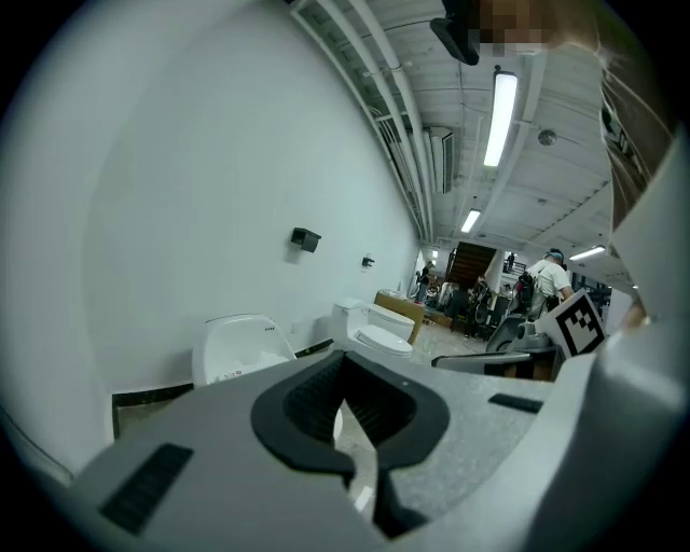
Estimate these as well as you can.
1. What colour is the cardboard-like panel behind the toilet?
The panel is brown.
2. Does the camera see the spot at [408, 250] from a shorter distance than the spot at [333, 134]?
No.
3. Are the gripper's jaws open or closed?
The gripper's jaws look open, with a gap between them.
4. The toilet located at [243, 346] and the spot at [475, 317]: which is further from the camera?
The spot at [475, 317].
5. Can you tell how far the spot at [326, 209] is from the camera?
Roughly 1.23 m.
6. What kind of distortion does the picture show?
Curved fisheye distortion with dark corners
